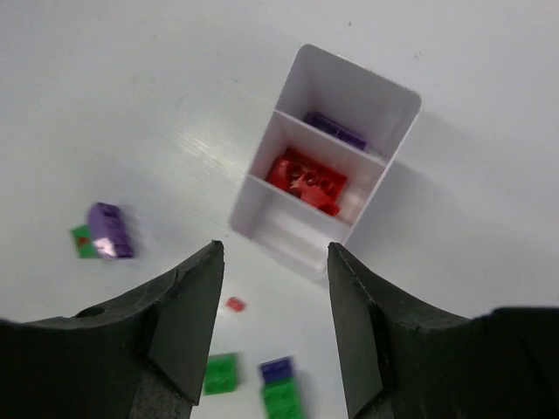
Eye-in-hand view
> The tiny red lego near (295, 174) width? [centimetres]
3.9cm, roughly.
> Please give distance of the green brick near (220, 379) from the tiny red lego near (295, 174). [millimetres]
Straight line: 217mm.
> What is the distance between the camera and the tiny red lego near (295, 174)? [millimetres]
335mm.
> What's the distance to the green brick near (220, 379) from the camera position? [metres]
Looks like 0.340m.
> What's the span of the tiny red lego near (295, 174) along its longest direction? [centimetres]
I'd put the tiny red lego near (295, 174) at 6.8cm.
